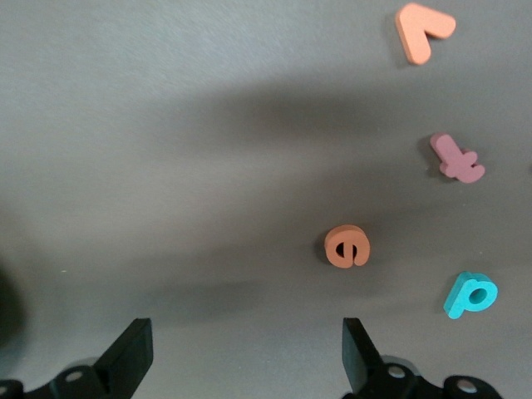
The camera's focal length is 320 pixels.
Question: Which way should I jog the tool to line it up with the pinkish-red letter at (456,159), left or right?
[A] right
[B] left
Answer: A

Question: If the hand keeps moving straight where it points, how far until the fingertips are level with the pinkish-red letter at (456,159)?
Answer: 0.8 centimeters

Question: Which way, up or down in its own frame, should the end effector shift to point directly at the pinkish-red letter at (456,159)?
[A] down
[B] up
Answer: B

